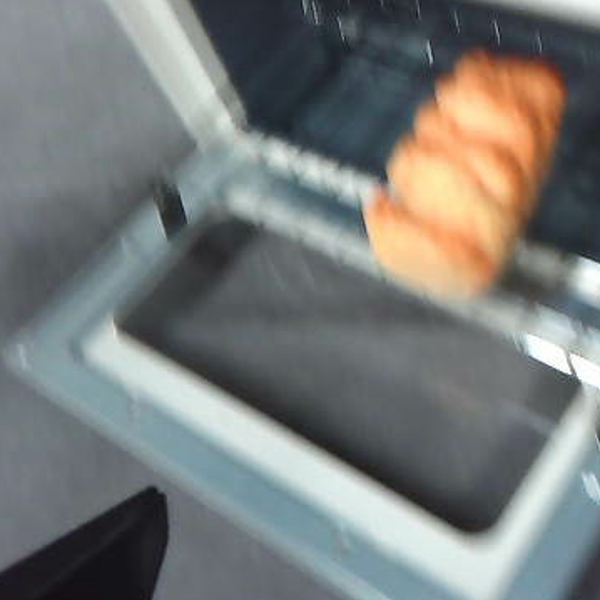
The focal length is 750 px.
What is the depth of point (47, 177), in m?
0.506
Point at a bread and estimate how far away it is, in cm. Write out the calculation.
Position in the image: (465, 171)
Opposite edges: (413, 284), (522, 57)
Size in pixels = √((522 - 413)² + (284 - 57)²) = 252 px
Physical size ≈ 10.3 cm
Depth = focal length × physical size / size in pixels = 750 × 10.3 / 252 = 30.7 cm
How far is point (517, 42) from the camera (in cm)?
40.2
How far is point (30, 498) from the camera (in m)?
0.387
